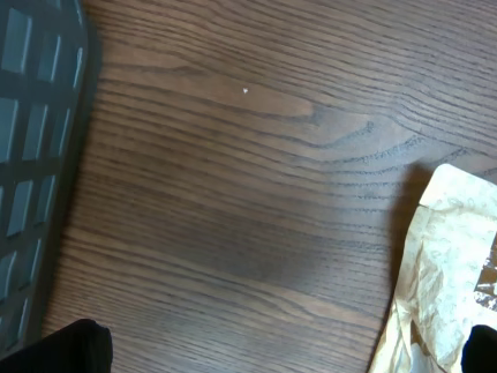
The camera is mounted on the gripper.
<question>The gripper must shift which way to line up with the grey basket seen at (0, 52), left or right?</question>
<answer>left</answer>
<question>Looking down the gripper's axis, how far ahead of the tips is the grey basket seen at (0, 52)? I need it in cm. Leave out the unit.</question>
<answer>7.4</answer>
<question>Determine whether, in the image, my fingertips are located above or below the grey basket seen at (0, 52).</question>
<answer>below</answer>
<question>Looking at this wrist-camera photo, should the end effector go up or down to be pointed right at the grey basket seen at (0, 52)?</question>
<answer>up</answer>
